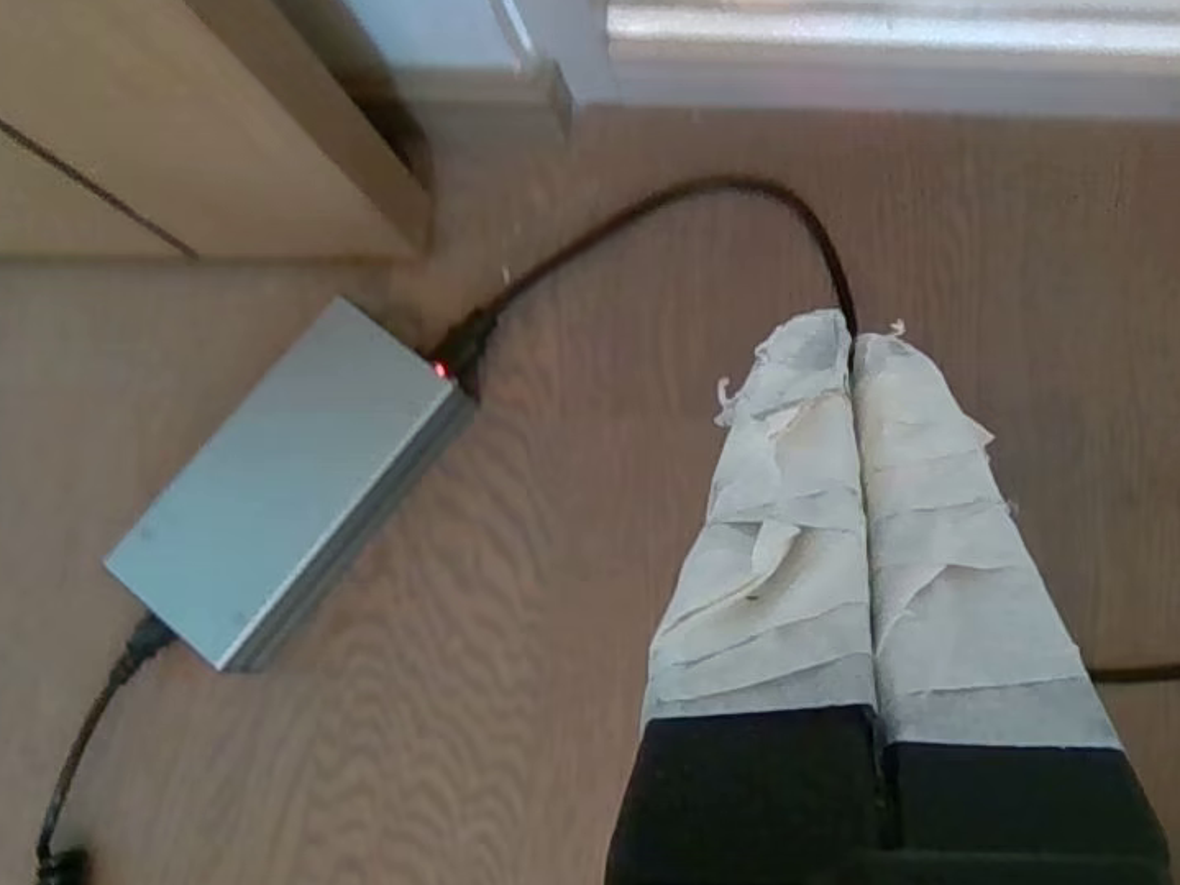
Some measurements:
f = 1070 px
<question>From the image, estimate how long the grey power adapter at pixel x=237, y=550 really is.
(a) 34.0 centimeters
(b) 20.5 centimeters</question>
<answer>(b) 20.5 centimeters</answer>
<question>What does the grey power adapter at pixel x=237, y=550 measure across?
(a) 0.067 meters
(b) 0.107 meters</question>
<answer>(b) 0.107 meters</answer>
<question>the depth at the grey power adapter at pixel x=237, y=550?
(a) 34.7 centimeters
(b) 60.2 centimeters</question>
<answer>(b) 60.2 centimeters</answer>
